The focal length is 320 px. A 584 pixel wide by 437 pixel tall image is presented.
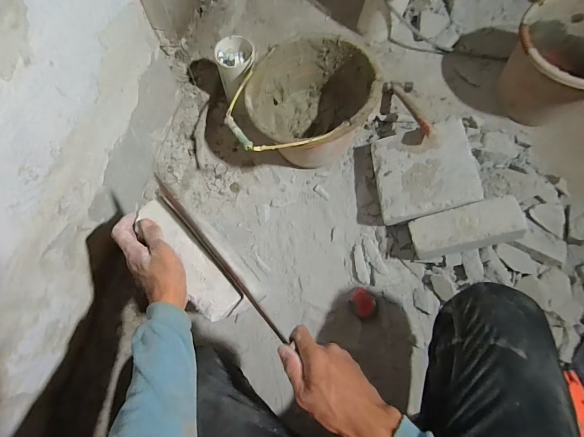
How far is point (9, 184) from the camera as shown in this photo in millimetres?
402

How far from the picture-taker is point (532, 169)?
29.98 inches

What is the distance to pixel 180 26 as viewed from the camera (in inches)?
34.83

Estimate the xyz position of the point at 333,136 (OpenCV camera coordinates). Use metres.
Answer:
(0.080, -0.158, 0.617)

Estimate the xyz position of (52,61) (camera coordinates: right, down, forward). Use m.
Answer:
(-0.318, -0.210, 0.426)

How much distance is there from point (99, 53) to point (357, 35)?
732 mm

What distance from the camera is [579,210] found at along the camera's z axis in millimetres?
685

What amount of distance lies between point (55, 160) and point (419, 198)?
65.3cm

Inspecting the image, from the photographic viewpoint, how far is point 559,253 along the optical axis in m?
0.688

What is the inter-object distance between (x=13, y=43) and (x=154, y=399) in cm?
42.9

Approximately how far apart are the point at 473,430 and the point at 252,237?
535 mm

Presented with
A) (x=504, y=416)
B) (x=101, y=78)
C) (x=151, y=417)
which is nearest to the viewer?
(x=151, y=417)

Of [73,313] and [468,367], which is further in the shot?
[73,313]

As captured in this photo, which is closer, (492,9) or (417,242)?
(417,242)

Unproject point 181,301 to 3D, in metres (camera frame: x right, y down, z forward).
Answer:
(-0.146, 0.111, 0.425)

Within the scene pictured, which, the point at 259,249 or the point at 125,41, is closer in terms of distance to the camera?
the point at 125,41

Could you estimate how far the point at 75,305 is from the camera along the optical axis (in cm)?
56.4

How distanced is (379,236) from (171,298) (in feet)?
1.649

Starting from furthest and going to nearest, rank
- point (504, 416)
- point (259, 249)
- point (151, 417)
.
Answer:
point (259, 249) > point (504, 416) > point (151, 417)

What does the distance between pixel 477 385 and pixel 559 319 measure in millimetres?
441

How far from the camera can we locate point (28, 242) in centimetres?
44.4

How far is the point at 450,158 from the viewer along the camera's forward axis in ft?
2.203

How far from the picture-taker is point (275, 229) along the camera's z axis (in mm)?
772
